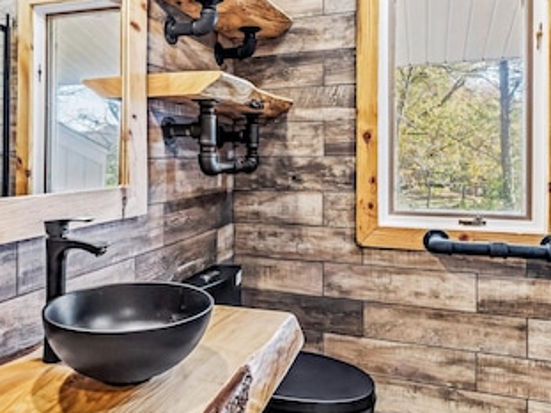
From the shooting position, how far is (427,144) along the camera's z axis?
6.91ft

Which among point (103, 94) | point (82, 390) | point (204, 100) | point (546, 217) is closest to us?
point (82, 390)

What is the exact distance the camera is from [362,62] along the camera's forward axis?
2028 millimetres

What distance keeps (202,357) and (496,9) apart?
175 cm

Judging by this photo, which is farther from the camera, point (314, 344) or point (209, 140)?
point (314, 344)

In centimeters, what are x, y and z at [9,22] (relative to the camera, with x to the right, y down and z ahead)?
(-58, -40, 104)

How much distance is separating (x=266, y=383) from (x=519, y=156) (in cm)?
141

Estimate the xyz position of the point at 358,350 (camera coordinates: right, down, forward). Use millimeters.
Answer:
(340, 579, 2170)

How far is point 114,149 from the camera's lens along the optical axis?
1410 mm

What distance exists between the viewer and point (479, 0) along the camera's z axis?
2.00 metres

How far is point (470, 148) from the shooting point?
6.74ft

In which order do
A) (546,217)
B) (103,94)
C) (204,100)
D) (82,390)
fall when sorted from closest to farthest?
(82,390), (103,94), (204,100), (546,217)

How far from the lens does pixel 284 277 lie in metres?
2.25

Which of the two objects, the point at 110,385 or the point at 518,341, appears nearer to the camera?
the point at 110,385

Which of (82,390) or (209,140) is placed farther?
(209,140)

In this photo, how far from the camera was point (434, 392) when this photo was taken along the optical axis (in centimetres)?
209

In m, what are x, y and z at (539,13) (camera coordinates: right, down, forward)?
(1.01, -0.74, 1.88)

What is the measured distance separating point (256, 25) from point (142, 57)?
0.69 metres

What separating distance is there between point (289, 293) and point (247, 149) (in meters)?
0.65

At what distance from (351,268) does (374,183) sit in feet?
1.21

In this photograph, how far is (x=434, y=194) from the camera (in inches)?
83.1

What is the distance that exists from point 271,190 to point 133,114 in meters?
0.89

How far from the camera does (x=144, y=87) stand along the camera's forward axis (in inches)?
59.2
